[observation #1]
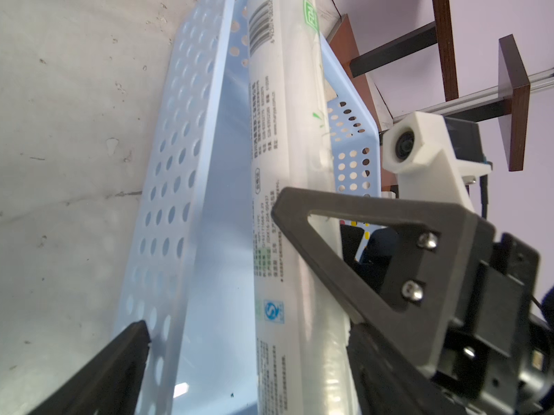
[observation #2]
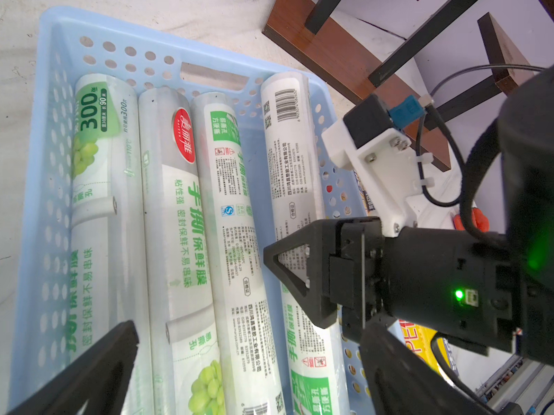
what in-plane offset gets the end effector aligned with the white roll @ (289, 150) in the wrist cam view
Along its own axes, the gripper should go toward the white roll @ (289, 150) by 3.3 cm right and 3.4 cm up.
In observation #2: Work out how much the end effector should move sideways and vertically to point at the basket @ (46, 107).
To aim the arm at the basket @ (46, 107), jog it 12.4 cm left and 7.4 cm up.
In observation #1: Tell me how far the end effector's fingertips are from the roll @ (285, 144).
Measured from the fingertips, the roll @ (285, 144) is 8.5 cm away.
